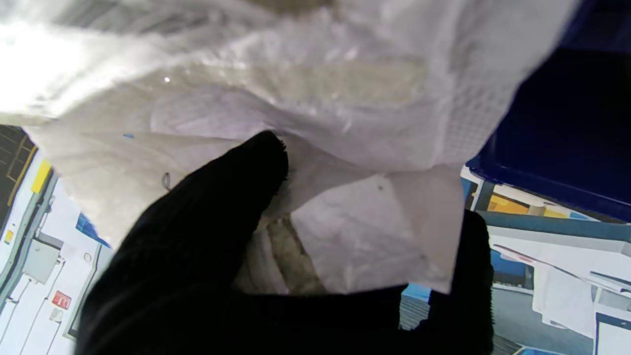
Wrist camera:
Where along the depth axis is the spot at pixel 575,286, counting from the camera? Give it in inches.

Approximately 12.7 inches.

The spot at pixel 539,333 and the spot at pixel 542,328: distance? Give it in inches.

Approximately 0.3 inches.

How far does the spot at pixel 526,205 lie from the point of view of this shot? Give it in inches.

Approximately 12.7 inches.

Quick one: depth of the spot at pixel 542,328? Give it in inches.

Approximately 12.5 inches.

